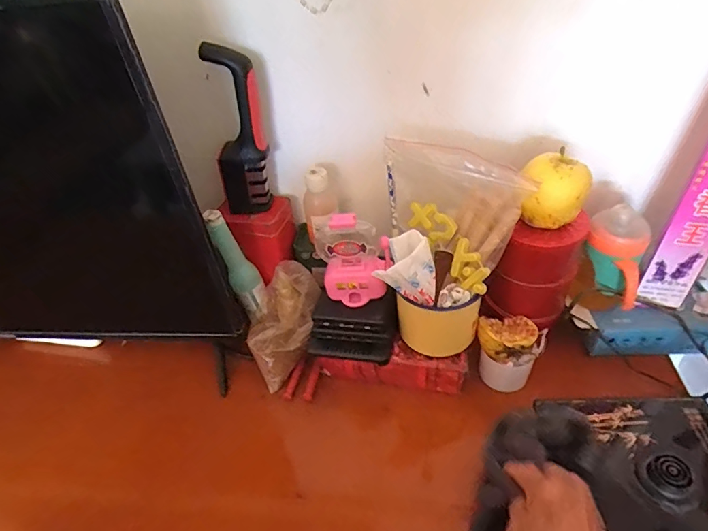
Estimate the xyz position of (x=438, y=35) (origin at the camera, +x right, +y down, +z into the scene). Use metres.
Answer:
(0.098, -0.269, 0.526)

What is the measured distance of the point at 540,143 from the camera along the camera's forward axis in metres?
0.567

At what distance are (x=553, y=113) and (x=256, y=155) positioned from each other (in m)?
0.387

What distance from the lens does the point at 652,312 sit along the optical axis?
1.888 feet

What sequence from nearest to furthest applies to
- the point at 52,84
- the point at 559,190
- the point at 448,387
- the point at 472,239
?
1. the point at 52,84
2. the point at 559,190
3. the point at 472,239
4. the point at 448,387

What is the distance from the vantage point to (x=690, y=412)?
48.3 centimetres

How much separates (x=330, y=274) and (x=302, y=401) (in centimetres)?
17.8

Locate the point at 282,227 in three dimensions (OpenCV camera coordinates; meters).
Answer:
(-0.097, -0.053, 0.616)

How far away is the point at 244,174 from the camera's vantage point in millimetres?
576

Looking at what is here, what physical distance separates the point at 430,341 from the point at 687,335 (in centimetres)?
32.6

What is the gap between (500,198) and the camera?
1.618ft

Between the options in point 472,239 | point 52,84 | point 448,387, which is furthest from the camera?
point 448,387

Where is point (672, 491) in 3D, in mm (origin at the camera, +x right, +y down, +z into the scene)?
(298, 211, 422)

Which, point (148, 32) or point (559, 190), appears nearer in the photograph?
point (148, 32)

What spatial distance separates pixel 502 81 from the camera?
0.568 m

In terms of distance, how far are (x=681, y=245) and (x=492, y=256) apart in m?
0.237

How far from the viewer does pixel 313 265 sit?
0.644 metres

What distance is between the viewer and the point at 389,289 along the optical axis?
0.551m

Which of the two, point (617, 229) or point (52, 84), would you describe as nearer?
point (52, 84)

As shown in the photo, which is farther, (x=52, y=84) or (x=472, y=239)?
(x=472, y=239)

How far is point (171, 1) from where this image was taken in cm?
44.6

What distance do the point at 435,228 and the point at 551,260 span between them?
0.146 meters

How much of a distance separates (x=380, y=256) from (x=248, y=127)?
0.223 m
